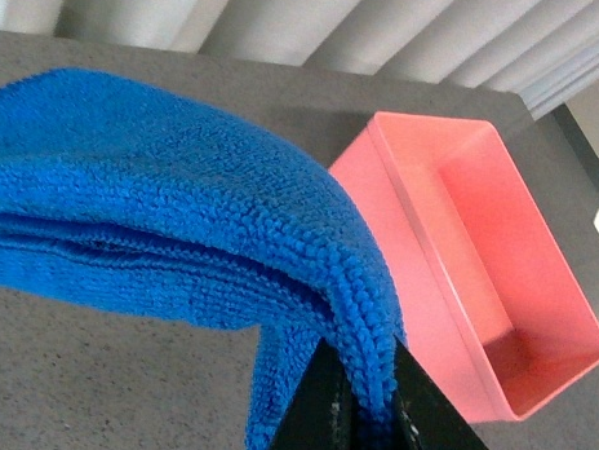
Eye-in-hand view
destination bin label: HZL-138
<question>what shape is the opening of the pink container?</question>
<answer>it's roughly rectangular with rounded corners.</answer>
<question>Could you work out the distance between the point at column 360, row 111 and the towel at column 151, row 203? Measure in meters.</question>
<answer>About 0.652 metres apart.</answer>
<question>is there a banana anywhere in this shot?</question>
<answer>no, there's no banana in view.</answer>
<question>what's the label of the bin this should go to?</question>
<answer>it should go to the bin labelled HZL-138.</answer>
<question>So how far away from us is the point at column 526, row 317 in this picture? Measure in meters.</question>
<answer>The depth is 0.677 metres.</answer>
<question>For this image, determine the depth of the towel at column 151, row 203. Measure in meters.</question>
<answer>0.105 metres, roughly.</answer>
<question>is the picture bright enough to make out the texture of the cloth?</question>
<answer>yes, the light is good enough to see the cloth's fuzzy texture.</answer>
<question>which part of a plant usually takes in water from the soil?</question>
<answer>the roots usually take in water from the soil.</answer>
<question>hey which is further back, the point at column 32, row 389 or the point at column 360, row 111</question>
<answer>The point at column 360, row 111 is farther.</answer>
